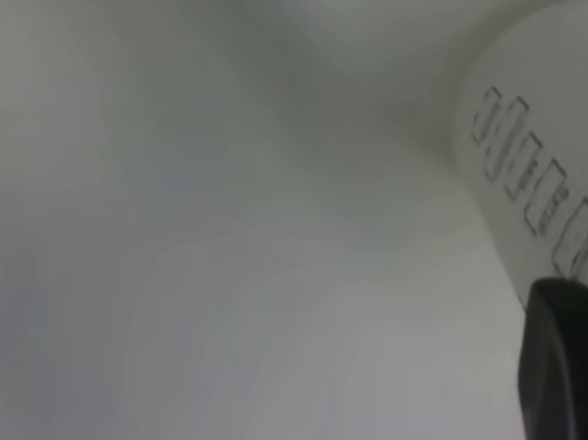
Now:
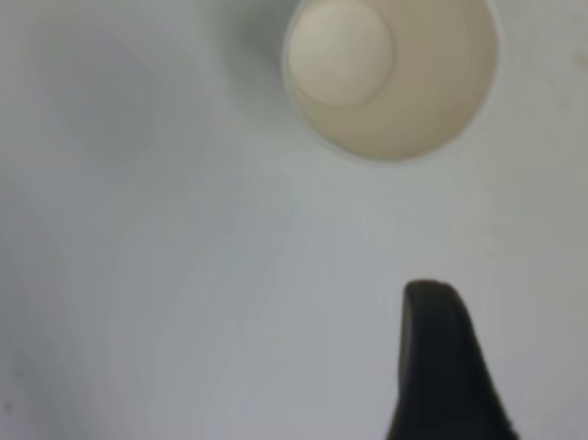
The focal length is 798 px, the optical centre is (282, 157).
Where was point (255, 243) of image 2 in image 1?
[354, 416]
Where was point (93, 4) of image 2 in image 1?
[56, 10]
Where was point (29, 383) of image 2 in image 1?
out of view
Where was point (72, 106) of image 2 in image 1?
[25, 199]
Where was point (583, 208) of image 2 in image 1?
out of view
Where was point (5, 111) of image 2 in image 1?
out of view
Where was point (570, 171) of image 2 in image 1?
out of view
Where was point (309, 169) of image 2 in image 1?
[452, 293]
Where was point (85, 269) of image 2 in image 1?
out of view
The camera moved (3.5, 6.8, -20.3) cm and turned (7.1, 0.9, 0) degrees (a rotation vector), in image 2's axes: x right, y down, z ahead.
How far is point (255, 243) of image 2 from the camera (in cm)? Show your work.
Match in image 1: (354, 416)
Lens distortion: small
Corrected for the turn = (354, 416) rotated by (-7.1, -0.9, 0) degrees = (345, 530)
Shift in y = 530 - 243 = 287 px
Pixels from centre = 530 - 157 = 373 px
Depth = (focal length * move down - pixels from centre * move ahead) / shift = (798 * 6.8 - 373 * (-20.3)) / 287 = (5426.4 - (-7571.9)) / 287 = 12998.3 / 287 = 45.3 cm
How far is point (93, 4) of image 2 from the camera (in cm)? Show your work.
Match in image 1: (56, 10)
Lens distortion: small
Corrected for the turn = (56, 10) rotated by (-7.1, -0.9, 0) degrees = (46, 110)
Shift in y = 110 - 4 = 106 px
Pixels from centre = 110 - 157 = -47 px
Depth = (focal length * move down - pixels from centre * move ahead) / shift = (798 * 6.8 - (-47) * (-20.3)) / 106 = (5426.4 - 954.1) / 106 = 4472.3 / 106 = 42.2 cm
